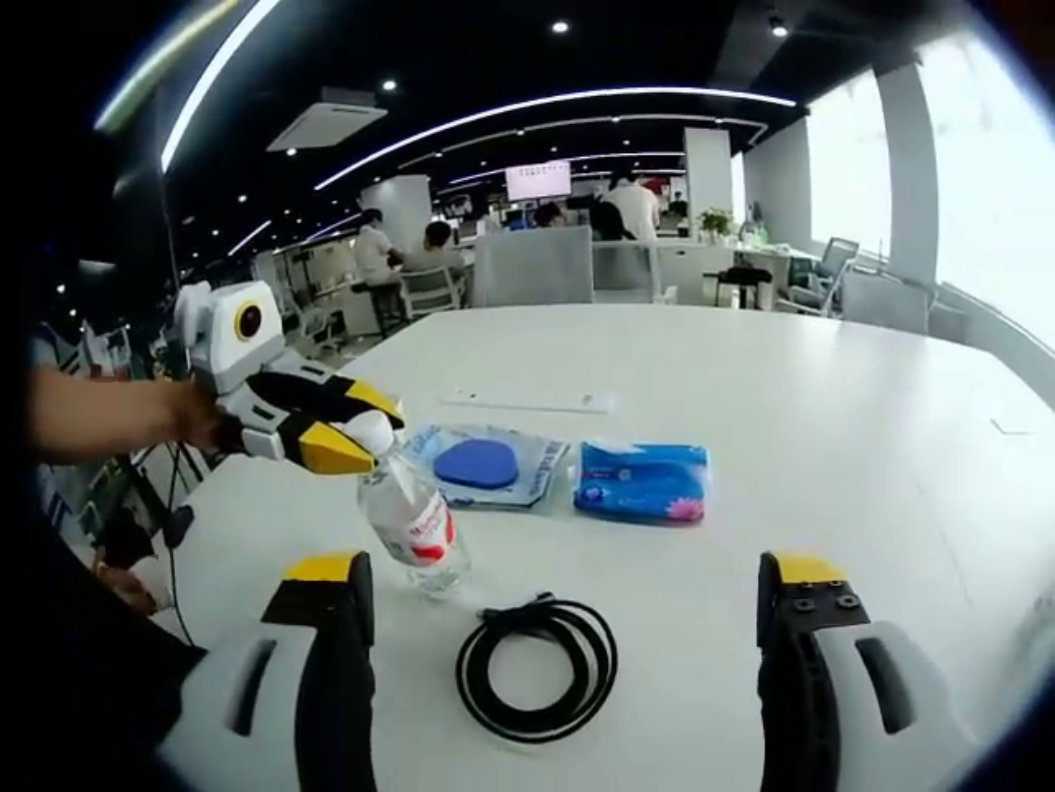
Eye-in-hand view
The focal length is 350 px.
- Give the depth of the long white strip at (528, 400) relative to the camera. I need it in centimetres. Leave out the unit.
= 56.6
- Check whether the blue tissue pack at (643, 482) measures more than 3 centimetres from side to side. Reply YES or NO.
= YES
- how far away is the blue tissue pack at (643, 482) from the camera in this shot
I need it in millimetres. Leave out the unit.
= 342
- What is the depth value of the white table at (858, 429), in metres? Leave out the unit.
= 0.395
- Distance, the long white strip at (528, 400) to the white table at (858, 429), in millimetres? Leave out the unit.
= 544
